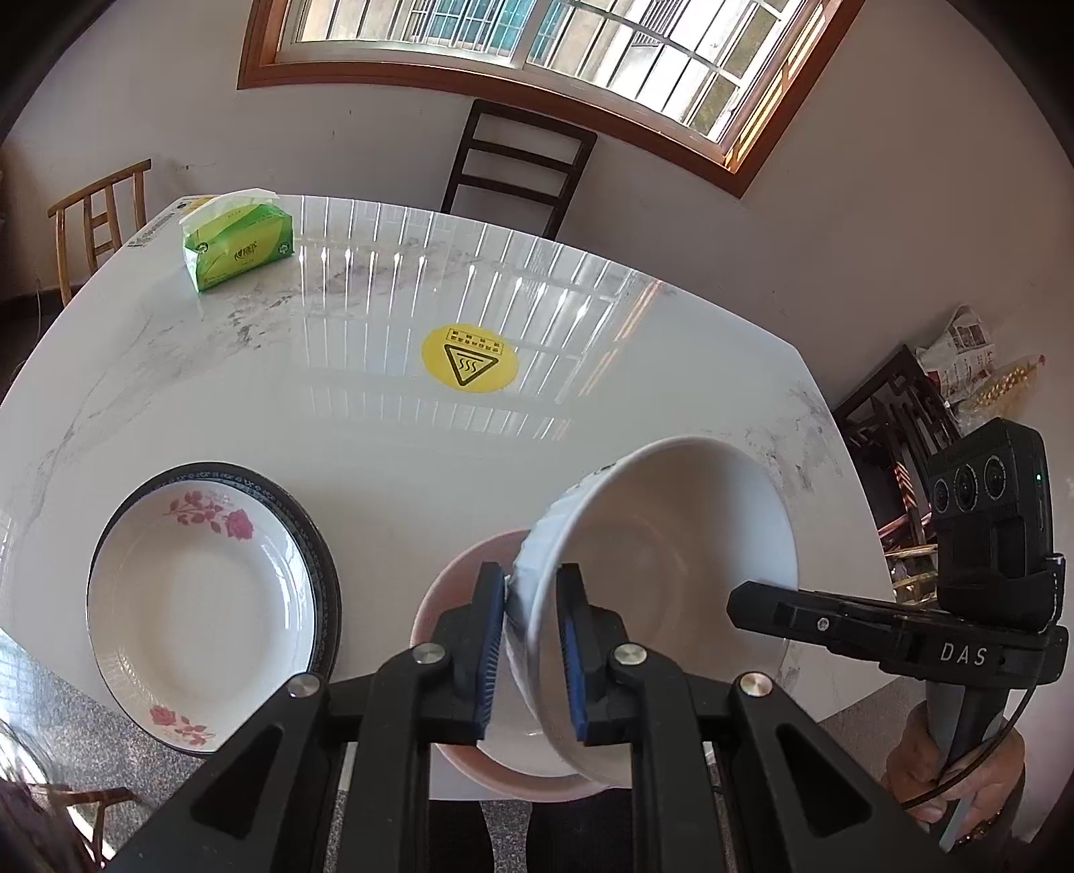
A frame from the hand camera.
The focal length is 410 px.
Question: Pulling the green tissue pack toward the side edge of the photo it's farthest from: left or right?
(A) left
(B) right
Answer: B

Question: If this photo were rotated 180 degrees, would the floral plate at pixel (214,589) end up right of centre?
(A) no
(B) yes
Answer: B

